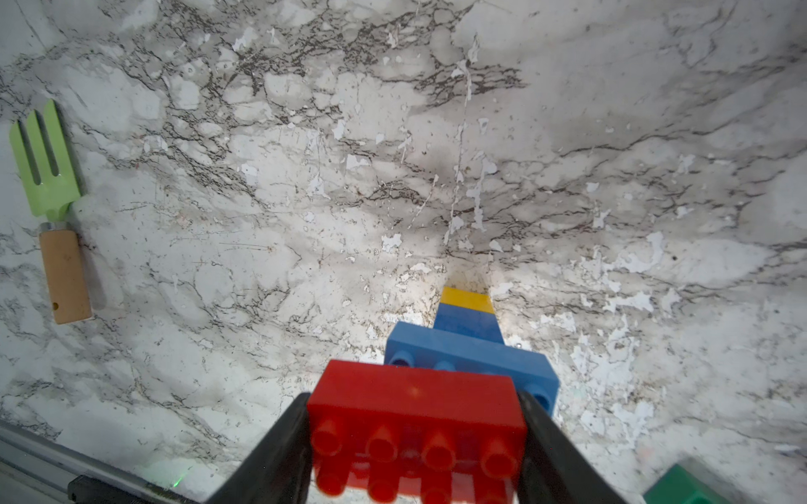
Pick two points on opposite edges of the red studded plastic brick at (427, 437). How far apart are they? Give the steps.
True size: about 5.3 cm
Endpoints: (310, 427), (523, 446)
Apparent size = sqrt((523 - 310)^2 + (446 - 427)^2) = 214 px
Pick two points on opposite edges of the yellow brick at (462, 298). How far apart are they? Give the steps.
True size: about 3.3 cm
Endpoints: (441, 294), (492, 305)
Apparent size = sqrt((492 - 441)^2 + (305 - 294)^2) = 52 px
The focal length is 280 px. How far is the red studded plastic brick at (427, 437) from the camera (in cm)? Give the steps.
Depth = focal length * true size / apparent size = 280 * 5.3 / 214 = 6.9 cm
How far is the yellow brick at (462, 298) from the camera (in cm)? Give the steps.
Depth = focal length * true size / apparent size = 280 * 3.3 / 52 = 17.8 cm
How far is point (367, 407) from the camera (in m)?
0.07
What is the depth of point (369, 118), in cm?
19.9
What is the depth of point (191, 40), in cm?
22.2
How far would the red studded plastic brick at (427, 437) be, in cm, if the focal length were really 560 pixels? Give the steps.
Depth = focal length * true size / apparent size = 560 * 5.3 / 214 = 13.9 cm
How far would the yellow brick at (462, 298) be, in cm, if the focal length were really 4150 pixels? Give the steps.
Depth = focal length * true size / apparent size = 4150 * 3.3 / 52 = 263.4 cm
